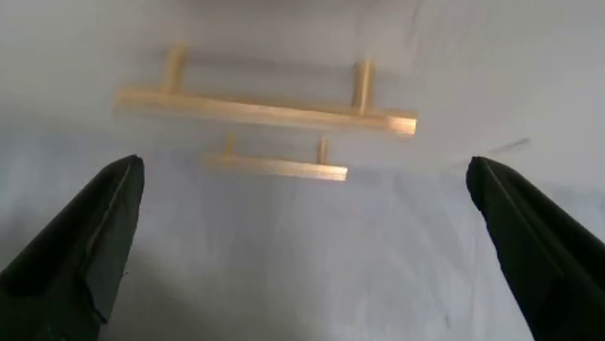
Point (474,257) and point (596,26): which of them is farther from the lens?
Point (474,257).
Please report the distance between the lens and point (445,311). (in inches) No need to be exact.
25 inches.
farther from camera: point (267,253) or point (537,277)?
Point (267,253).
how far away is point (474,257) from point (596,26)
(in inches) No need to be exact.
20 inches.
